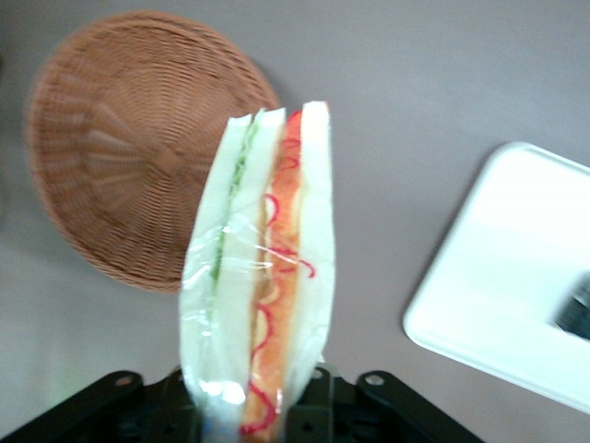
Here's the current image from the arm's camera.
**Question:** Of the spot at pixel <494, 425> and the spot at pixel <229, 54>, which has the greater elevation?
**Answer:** The spot at pixel <229, 54>.

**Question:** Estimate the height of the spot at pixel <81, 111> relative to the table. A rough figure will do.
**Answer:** 0.02 m.

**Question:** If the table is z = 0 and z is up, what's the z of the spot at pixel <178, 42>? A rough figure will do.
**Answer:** 0.04 m.

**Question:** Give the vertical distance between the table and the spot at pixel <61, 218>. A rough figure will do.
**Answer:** 0.05 m.

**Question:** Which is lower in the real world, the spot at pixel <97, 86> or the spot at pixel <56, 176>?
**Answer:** The spot at pixel <97, 86>.

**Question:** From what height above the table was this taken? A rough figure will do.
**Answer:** 0.41 m.

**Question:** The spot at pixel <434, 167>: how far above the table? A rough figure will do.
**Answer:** 0.00 m.

